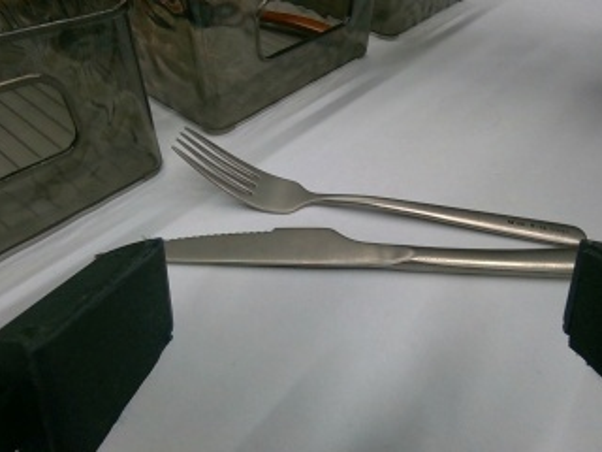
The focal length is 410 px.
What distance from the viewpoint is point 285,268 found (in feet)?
0.555

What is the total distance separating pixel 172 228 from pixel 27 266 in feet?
0.182

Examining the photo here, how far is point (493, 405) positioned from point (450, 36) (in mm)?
301

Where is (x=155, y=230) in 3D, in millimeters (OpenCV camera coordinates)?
(-63, 2, 182)

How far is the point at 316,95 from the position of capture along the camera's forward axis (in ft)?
0.855

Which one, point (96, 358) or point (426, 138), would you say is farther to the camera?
point (426, 138)

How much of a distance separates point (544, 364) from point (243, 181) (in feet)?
0.483

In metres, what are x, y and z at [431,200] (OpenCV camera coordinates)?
(0.065, -0.013, 0.199)

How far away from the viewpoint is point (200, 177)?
20.5 centimetres

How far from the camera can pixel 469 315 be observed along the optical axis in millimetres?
156

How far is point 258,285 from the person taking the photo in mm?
164

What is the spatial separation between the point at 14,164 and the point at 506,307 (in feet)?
0.743

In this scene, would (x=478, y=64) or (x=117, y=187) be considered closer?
(x=117, y=187)

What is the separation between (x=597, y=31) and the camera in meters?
0.355

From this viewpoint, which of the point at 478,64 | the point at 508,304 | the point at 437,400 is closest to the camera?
the point at 437,400

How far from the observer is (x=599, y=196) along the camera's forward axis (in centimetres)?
20.5

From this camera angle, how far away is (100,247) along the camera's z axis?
0.574ft

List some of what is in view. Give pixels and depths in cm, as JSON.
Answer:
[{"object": "knife", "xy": [326, 251], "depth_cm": 17.2}]
